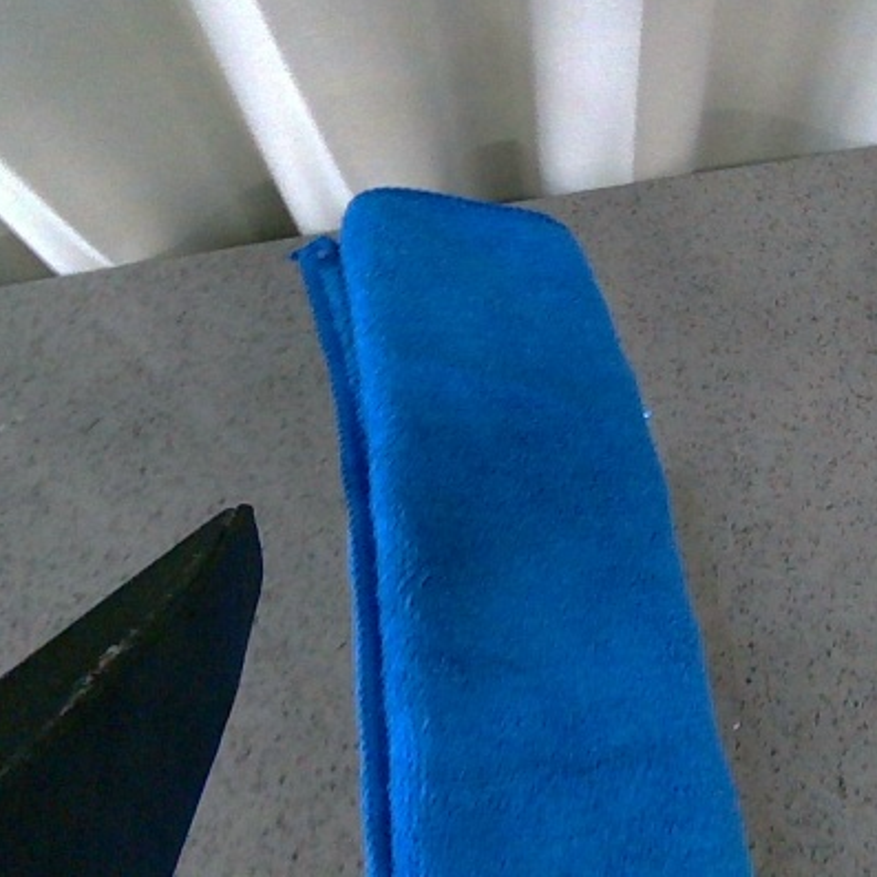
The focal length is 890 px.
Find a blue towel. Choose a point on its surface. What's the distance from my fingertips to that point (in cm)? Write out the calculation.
Where the fingertips would meet: pixel (604, 545), depth ≈ 10.2 cm
Blue towel: pixel (540, 738), depth ≈ 21.0 cm
Forward = object depth − fingertip depth = 21.0 − 10.2 = 10.8 cm
Right of the fingertips ≈ -0.6 cm
Down from the fingertips ≈ 6.9 cm
Straight-line distance = √(forward² + right² + down²) = √(10.8² + (-0.6)² + 6.9²) = 12.8 cm
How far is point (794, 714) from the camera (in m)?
0.340
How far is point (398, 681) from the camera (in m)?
0.205
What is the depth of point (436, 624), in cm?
21.2
